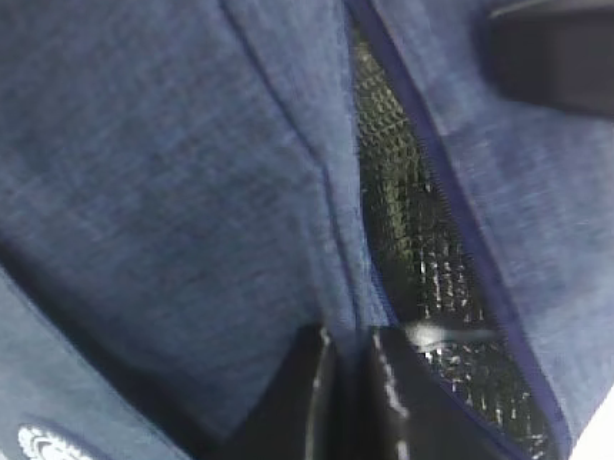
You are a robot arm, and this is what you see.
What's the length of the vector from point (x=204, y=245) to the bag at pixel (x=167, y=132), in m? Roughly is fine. 0.02 meters
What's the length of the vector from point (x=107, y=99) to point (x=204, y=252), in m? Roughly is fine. 0.03 meters
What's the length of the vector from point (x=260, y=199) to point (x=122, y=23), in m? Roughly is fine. 0.03 meters
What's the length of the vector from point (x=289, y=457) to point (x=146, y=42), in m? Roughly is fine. 0.07 meters
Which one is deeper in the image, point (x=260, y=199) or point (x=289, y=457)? point (x=260, y=199)
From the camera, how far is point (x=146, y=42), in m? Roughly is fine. 0.11 meters
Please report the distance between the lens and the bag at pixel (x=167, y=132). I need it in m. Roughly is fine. 0.11 meters
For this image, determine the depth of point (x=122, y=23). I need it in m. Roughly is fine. 0.11 meters
